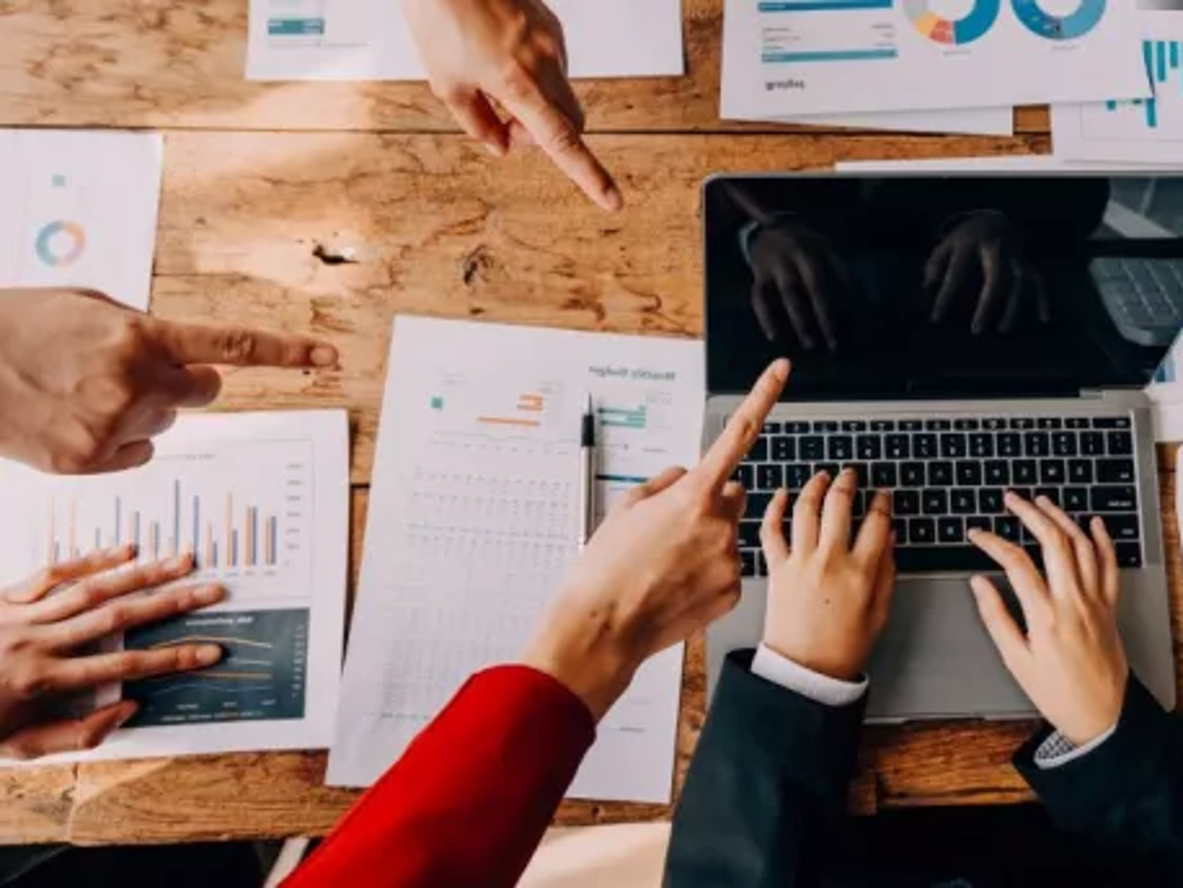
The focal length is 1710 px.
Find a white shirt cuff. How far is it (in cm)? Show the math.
Location: (807, 680)
Opposite edges: (752, 659), (861, 698)
Size in the image = sqrt((861 - 752)^2 + (698 - 659)^2) = 116 px
Real size ≈ 7.0 cm
Distance from the camera = focal length * real size / size in the image = 1710 * 7.0 / 116 = 103.2 cm
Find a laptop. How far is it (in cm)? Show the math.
Location: (956, 385)
Opposite edges: (951, 716), (962, 179)
Size in the image = sqrt((962 - 951)^2 + (716 - 179)^2) = 537 px
Real size ≈ 33.8 cm
Distance from the camera = focal length * real size / size in the image = 1710 * 33.8 / 537 = 107.6 cm
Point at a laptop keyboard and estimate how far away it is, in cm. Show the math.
Location: (954, 478)
Opposite edges: (737, 478), (1135, 478)
Size in the image = 1135 - 737 = 398 px
Real size ≈ 25.6 cm
Distance from the camera = focal length * real size / size in the image = 1710 * 25.6 / 398 = 110.0 cm
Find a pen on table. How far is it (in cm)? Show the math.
Location: (587, 473)
Opposite edges: (582, 548), (590, 396)
Size in the image = sqrt((590 - 582)^2 + (548 - 396)^2) = 152 px
Real size ≈ 9.8 cm
Distance from the camera = focal length * real size / size in the image = 1710 * 9.8 / 152 = 110.2 cm
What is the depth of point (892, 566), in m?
1.080
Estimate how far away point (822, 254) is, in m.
0.999
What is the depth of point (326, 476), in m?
1.105
